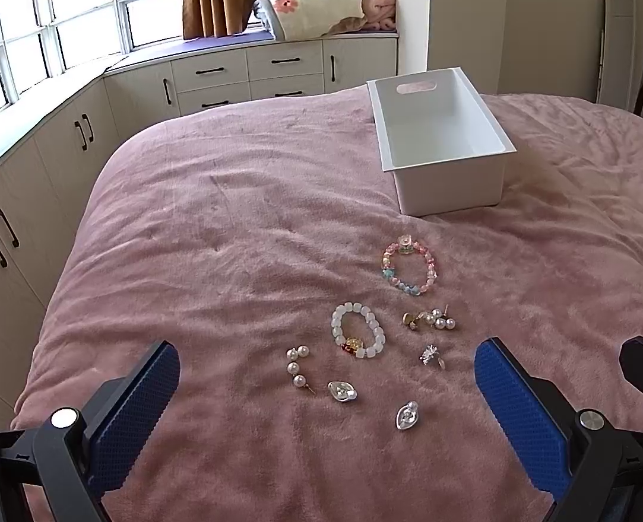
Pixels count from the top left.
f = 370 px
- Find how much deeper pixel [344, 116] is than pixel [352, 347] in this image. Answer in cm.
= 34.8
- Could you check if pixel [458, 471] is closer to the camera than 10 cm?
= No.
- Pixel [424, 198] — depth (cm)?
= 48.9
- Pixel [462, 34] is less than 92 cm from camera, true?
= No.
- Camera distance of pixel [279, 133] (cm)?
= 67.8
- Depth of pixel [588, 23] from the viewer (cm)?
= 126.5
